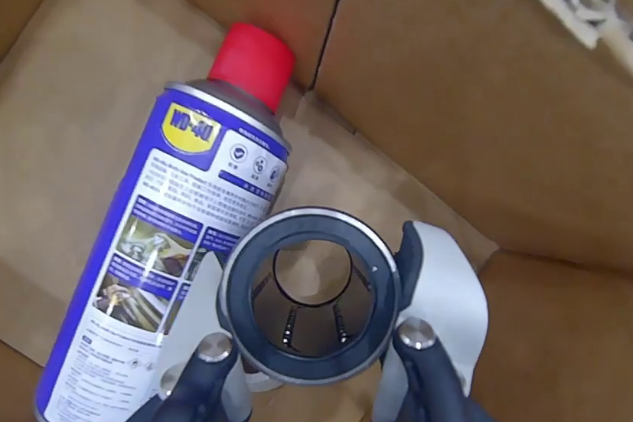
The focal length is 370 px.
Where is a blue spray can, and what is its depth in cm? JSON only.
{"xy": [174, 234], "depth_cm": 14.4}
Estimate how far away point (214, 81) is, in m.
0.149
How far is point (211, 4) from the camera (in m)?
0.170
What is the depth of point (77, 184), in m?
0.197
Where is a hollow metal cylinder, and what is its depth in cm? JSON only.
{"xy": [309, 367], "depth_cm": 10.4}
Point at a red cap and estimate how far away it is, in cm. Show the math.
Pixel: (253, 60)
Edges: (221, 46), (289, 81)
Span in the image = √((289 − 221)² + (81 − 46)²) = 76 px
Real span ≈ 3.2 cm
Distance = focal length × real span / span in the image = 370 × 3.2 / 76 = 15.6 cm
